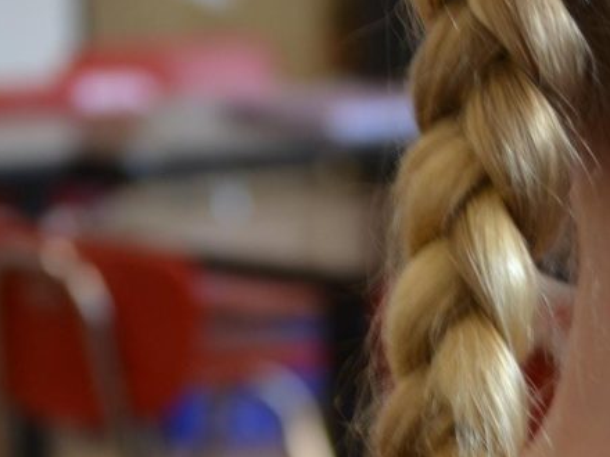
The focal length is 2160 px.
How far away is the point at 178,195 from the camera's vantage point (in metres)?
5.27

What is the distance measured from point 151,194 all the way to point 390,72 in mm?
672

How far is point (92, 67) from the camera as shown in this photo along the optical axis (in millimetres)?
4566

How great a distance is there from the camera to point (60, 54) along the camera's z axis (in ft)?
16.8

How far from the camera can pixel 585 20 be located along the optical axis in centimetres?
73

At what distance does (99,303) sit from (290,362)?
943 mm

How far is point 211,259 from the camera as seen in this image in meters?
3.55

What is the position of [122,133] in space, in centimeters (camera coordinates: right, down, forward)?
(-32, -17, 380)

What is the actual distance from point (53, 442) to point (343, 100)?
1165 mm

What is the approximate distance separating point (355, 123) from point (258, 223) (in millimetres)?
1620

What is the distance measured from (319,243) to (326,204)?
244 mm

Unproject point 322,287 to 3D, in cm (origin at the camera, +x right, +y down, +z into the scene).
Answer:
(3, 9, 323)

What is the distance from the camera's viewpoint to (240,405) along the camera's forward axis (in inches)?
194

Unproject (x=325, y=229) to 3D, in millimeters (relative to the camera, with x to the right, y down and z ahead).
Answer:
(49, 2, 5297)

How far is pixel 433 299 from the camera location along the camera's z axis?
71 centimetres

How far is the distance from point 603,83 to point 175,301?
6.15ft

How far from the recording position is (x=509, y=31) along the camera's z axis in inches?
27.3

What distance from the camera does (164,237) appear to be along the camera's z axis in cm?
435
